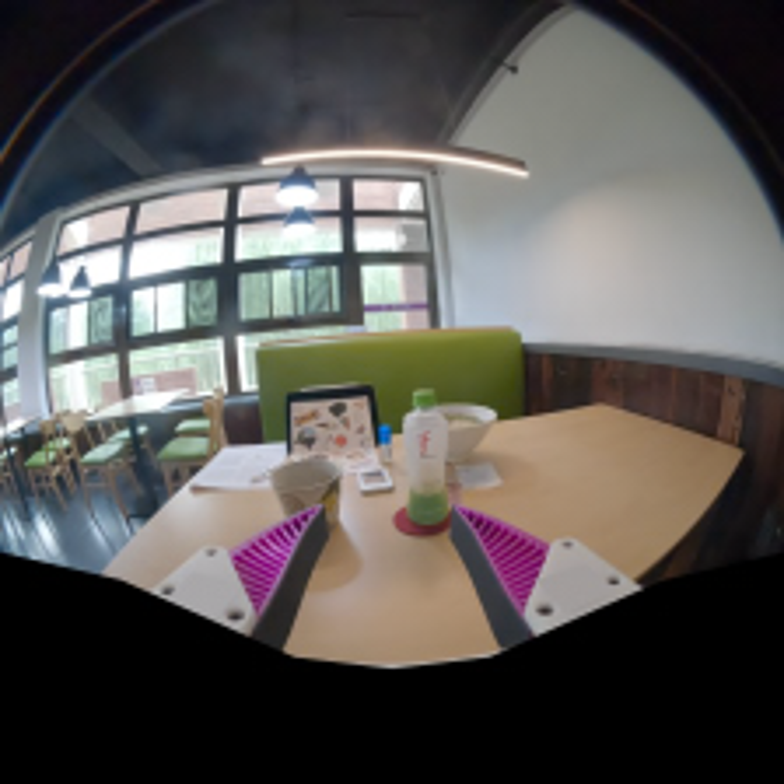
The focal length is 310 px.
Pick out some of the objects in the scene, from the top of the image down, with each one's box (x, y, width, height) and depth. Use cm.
linear ceiling light: [262, 147, 266, 31], 100.3 cm
pendant lamp: [276, 164, 42, 42], 172.2 cm
pendant lamp: [284, 206, 31, 32], 225.2 cm
green bench: [256, 329, 269, 112], 147.3 cm
plastic bottle: [402, 388, 46, 137], 39.0 cm
wooden chair: [158, 396, 70, 101], 161.4 cm
white bowl: [438, 402, 59, 60], 59.1 cm
white paper: [189, 441, 98, 49], 66.6 cm
paper cup: [270, 458, 73, 70], 46.4 cm
white paper: [455, 462, 45, 28], 55.4 cm
small white device: [357, 466, 39, 28], 56.8 cm
red coaster: [392, 508, 60, 28], 43.4 cm

